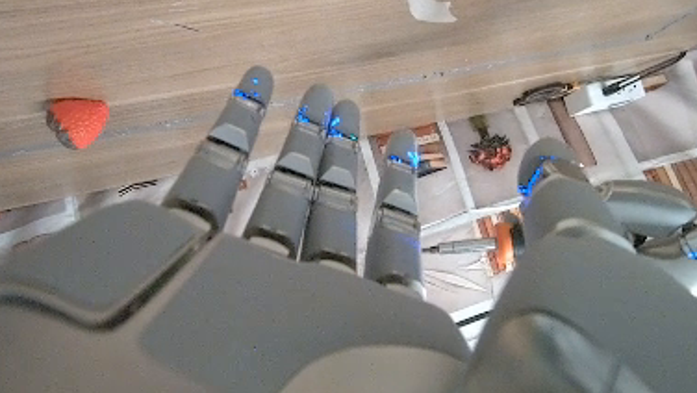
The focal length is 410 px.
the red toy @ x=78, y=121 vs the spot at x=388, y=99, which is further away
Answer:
spot at x=388, y=99
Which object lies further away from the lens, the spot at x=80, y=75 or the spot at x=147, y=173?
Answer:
spot at x=147, y=173
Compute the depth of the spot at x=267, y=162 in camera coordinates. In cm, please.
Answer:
75.8
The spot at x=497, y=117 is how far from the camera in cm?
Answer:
84.8
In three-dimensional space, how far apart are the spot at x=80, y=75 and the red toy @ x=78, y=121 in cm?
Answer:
4.7
